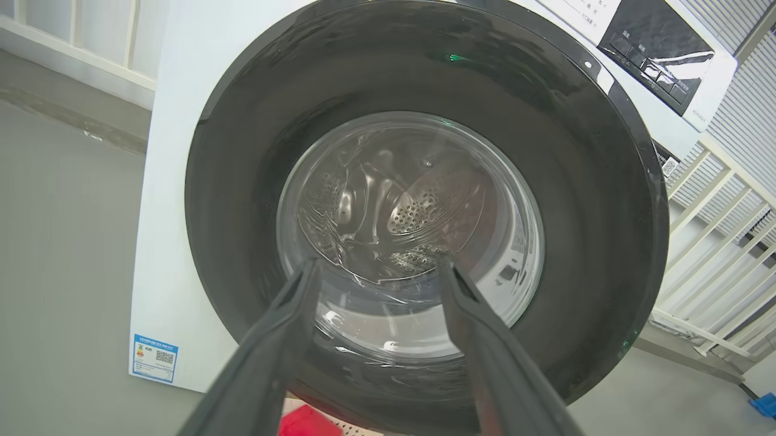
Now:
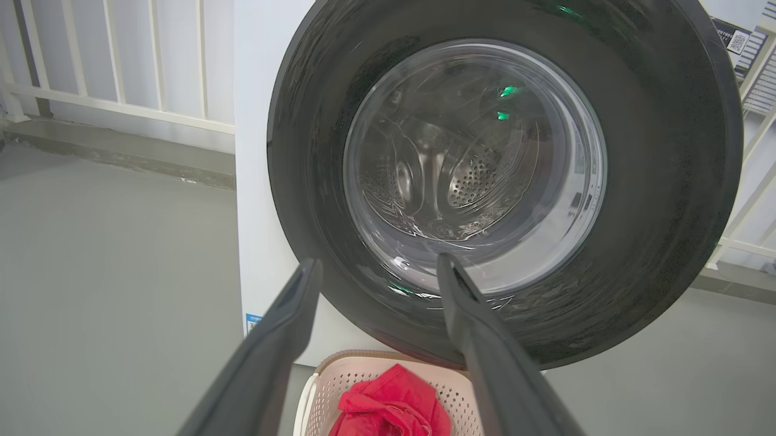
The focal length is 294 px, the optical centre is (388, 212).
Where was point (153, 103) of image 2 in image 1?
[63, 34]
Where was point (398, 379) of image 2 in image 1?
[304, 421]
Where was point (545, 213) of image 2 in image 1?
[480, 278]
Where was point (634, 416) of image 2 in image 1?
out of view
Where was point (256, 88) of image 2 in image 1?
[188, 92]
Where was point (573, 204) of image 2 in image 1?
[506, 276]
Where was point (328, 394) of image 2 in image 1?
out of view
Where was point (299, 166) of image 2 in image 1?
[229, 197]
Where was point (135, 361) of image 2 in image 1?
out of view
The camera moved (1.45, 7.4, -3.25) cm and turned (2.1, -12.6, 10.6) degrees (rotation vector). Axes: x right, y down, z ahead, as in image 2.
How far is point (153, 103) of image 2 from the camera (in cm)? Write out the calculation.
Same point in image 1: (63, 34)
Lens distortion: too large to triangulate
Depth by eye ≈ 106.6 cm
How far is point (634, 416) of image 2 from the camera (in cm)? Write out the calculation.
Same point in image 1: out of view, so can't triangulate
Depth by eye ≈ 59.1 cm
